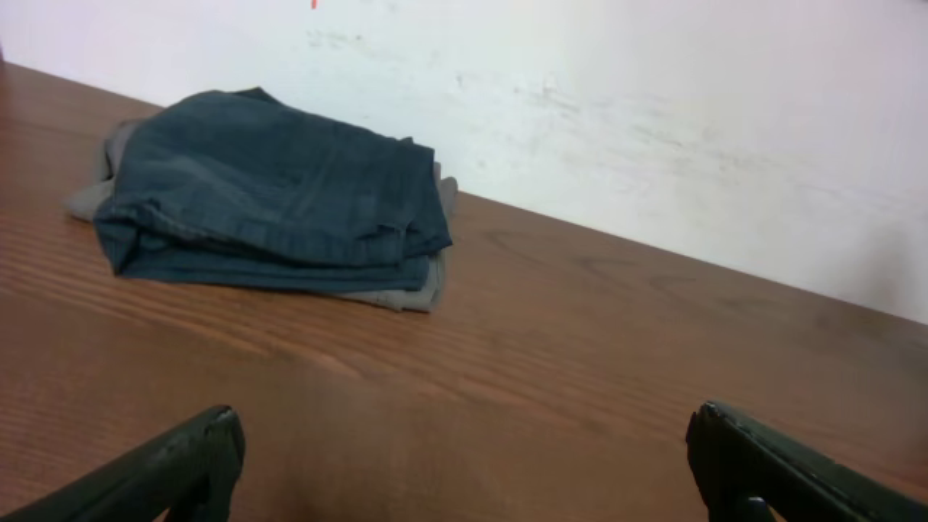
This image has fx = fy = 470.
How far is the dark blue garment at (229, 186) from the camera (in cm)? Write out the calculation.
Actual span ≈ 25.6 cm
Edges: (116, 178), (439, 201)
Span in the image = √((439 - 116)² + (201 - 178)²) = 324 px
Distance from the camera = focal length × actual span / span in the image = 470 × 25.6 / 324 = 37.1 cm
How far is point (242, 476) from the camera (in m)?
0.237
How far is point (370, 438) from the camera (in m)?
0.276
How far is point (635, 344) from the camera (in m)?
0.438
